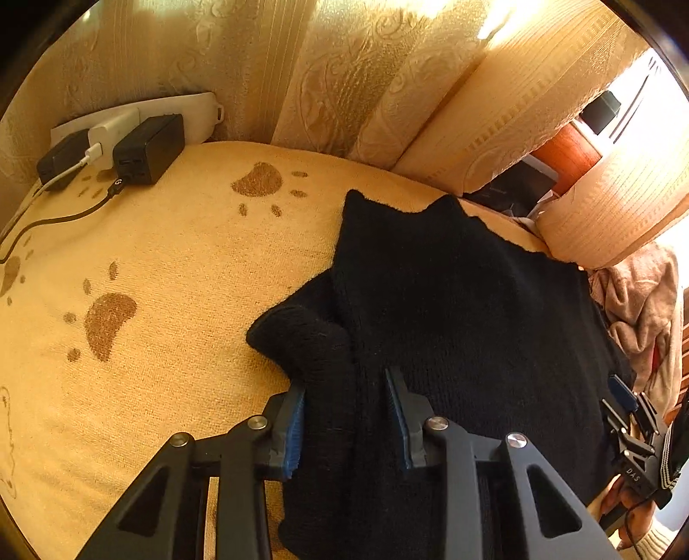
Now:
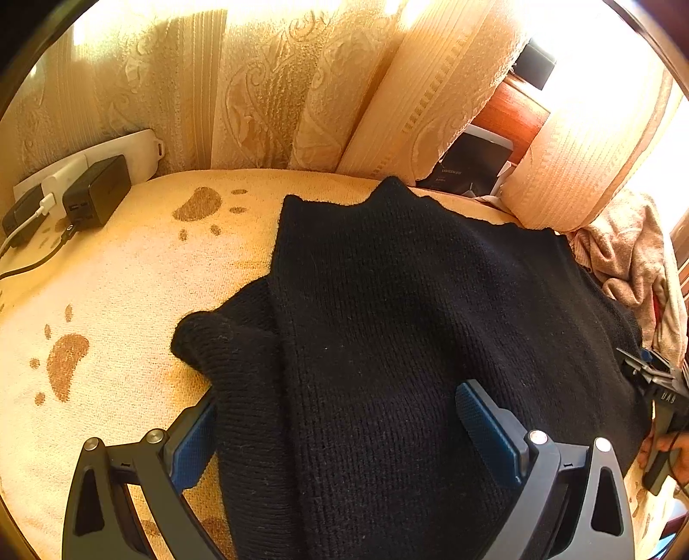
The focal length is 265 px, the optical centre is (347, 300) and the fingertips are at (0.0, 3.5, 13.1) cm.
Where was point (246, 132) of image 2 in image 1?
[315, 117]
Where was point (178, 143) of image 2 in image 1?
[240, 112]
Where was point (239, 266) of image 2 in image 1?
[299, 252]
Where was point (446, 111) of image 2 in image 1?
[509, 142]
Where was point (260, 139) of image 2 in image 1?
[326, 126]
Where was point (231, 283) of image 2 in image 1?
[291, 268]
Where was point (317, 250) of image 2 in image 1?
[376, 254]
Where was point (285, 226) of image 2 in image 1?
[348, 221]
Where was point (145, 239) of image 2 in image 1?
[201, 207]
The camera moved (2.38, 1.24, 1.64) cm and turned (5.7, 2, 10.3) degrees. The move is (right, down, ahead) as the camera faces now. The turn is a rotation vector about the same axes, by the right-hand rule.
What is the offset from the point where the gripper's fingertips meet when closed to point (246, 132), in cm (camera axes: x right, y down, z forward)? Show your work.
Same point in image 1: (315, 117)
Lens distortion: too large to triangulate
Depth ≈ 16.5 cm
Right of the camera ≈ -7.9 cm
Down from the camera ≈ -13.2 cm
From the fingertips = (right, down, depth) - fingertips = (-7.9, -13.2, 16.5) - (0.0, 3.5, 13.1) = (-7.9, -16.7, 3.4) cm
Between the fingers? no
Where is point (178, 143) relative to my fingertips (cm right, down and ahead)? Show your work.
Same point in image 1: (240, 112)
Lens distortion: too large to triangulate
Depth ≈ 16.3 cm
Right of the camera ≈ -14.5 cm
Down from the camera ≈ -13.6 cm
From the fingertips = (right, down, depth) - fingertips = (-14.5, -13.6, 16.3) - (0.0, 3.5, 13.1) = (-14.5, -17.1, 3.2) cm
Between the fingers? no
